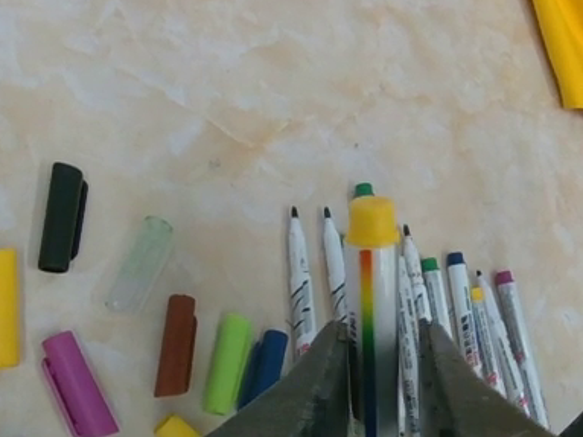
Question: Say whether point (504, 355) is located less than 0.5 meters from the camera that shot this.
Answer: yep

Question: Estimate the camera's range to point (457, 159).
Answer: 0.404 meters

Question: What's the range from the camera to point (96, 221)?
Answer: 0.279 meters

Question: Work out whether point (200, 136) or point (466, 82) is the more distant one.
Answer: point (466, 82)

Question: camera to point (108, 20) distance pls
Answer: 0.310 meters

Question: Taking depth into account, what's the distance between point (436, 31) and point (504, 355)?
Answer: 0.214 meters

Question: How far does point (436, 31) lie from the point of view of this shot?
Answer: 0.429 meters

